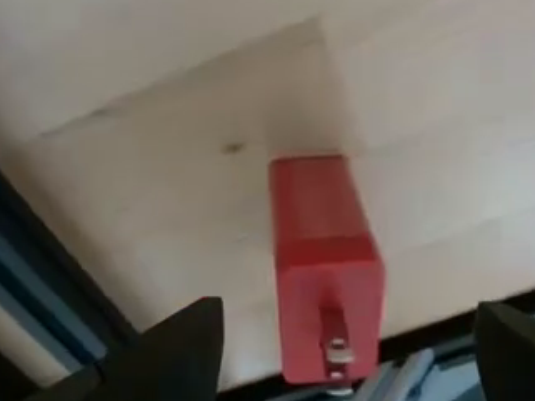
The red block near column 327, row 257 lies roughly 28mm from the fingertips.
